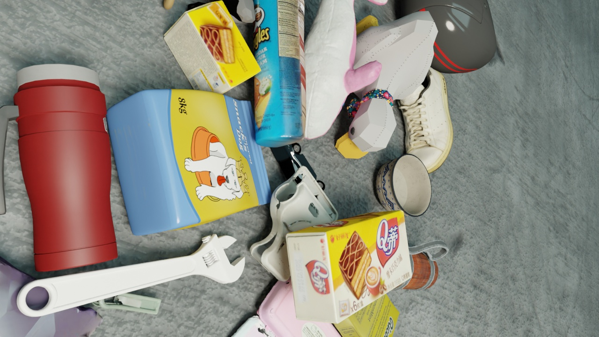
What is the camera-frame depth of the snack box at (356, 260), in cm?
59.9
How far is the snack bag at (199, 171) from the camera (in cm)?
54.6
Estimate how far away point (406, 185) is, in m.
0.770
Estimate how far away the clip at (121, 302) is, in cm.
48.7
